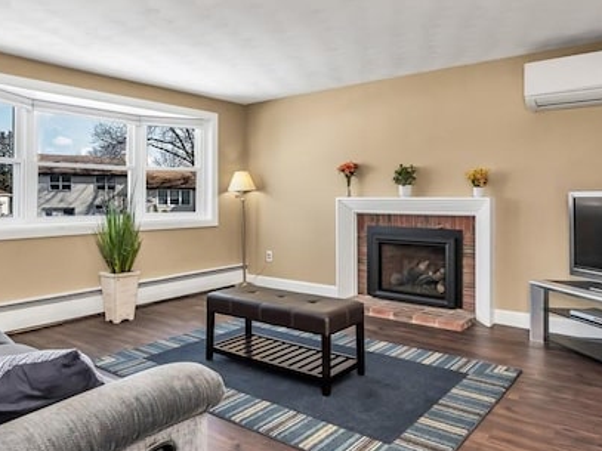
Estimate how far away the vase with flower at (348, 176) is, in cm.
519.1
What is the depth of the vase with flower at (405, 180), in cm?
477.3
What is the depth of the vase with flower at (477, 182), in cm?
434.0
